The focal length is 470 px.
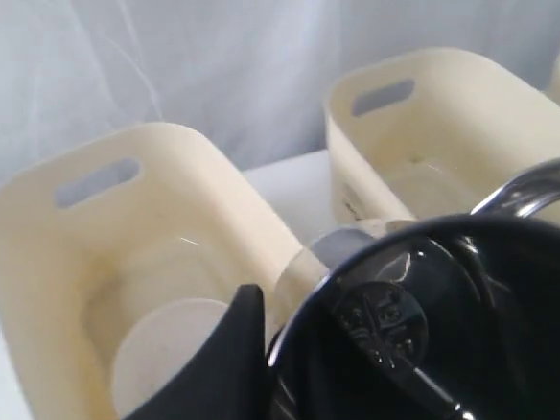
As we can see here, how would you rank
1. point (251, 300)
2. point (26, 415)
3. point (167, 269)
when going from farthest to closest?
point (167, 269) → point (26, 415) → point (251, 300)

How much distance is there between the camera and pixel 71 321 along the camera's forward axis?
15.91 inches

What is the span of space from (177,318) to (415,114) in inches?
12.48

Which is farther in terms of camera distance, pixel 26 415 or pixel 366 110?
pixel 366 110

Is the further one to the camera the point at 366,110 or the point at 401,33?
the point at 401,33

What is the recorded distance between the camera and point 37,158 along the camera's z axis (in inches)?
20.38

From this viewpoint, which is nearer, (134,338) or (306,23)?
(134,338)

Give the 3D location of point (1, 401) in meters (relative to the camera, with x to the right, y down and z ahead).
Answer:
(-0.230, 0.158, 0.395)

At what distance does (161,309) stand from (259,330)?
1.152 ft

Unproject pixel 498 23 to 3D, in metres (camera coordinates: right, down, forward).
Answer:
(0.268, -0.230, 0.584)

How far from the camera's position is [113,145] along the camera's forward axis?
384mm

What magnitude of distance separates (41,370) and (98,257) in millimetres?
163

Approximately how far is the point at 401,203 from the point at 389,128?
18.3cm

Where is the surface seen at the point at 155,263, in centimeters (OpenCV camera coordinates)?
(-12.2, 5.2, 46.4)

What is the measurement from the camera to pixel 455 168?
51.2 centimetres

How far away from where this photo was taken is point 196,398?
0.233 feet

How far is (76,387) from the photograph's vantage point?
33.2 cm

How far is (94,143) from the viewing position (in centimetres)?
37.6

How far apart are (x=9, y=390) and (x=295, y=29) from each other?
1.420ft

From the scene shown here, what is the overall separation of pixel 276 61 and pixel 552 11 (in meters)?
0.36

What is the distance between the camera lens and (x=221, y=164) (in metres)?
0.37

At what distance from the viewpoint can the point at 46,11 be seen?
40.8 cm

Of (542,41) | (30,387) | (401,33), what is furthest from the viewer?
(542,41)
